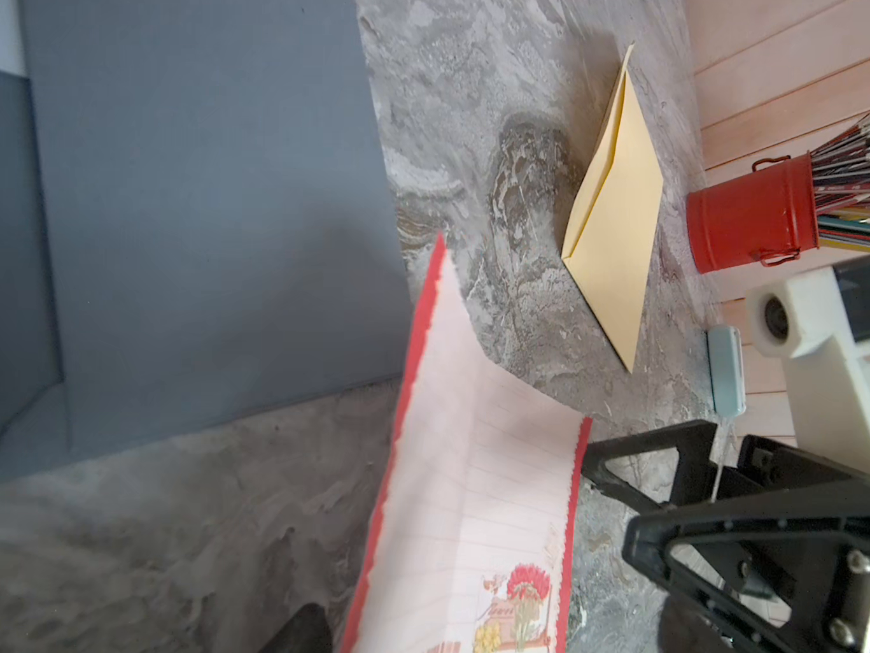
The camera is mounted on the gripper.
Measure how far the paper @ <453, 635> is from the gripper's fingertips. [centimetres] ~7.2 cm
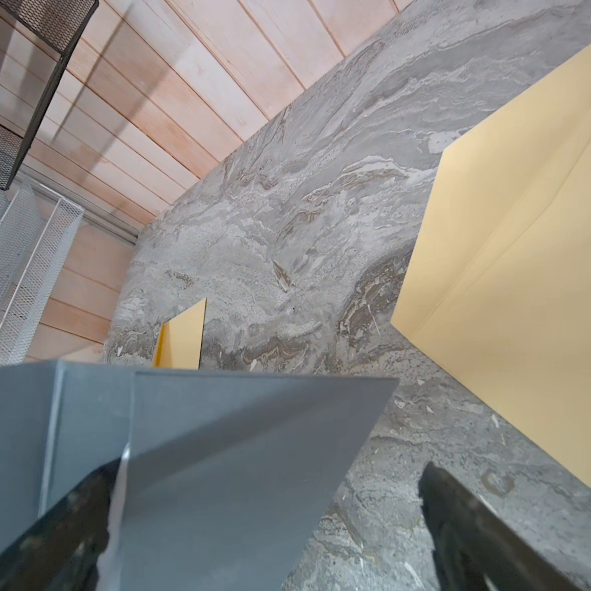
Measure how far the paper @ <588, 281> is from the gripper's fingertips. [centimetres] ~20.1 cm
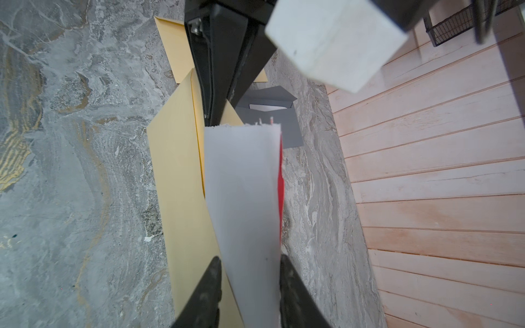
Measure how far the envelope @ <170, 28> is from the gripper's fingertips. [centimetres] ~36.9 cm
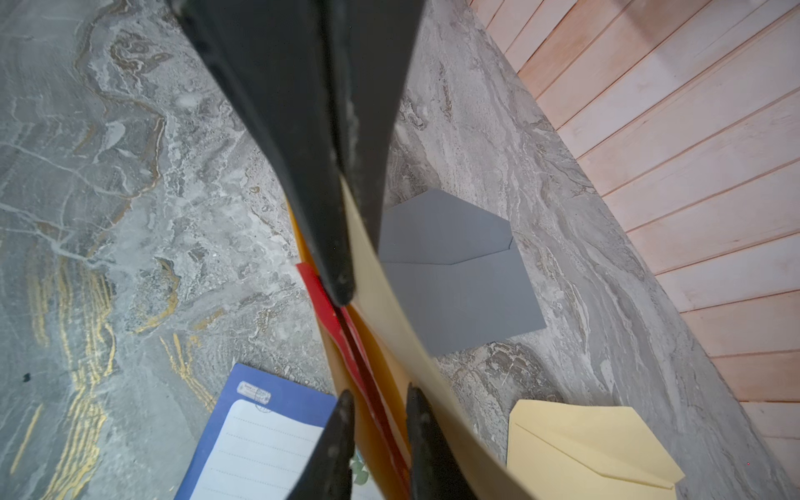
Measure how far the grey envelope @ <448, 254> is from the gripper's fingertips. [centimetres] ~23.8 cm
